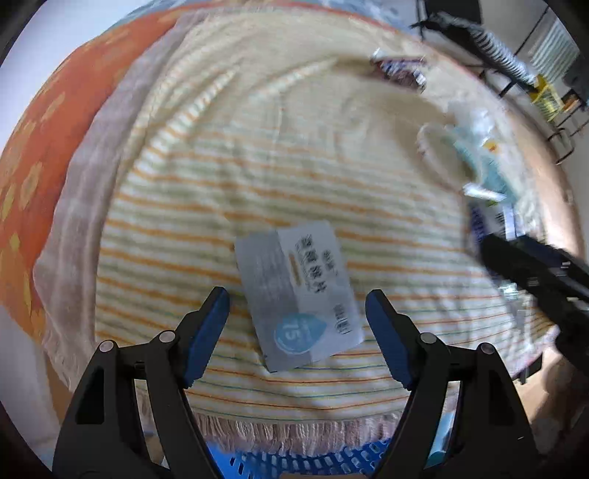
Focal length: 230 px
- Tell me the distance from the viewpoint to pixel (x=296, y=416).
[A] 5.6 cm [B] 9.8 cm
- B
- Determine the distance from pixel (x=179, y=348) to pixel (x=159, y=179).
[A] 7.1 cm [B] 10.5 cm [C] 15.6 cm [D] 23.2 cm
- B
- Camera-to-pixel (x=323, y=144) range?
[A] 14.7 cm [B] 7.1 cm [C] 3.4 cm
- A
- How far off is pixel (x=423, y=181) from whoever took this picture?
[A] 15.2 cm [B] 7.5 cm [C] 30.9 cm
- A
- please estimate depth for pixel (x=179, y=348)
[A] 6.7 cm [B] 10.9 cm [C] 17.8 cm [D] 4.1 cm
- A
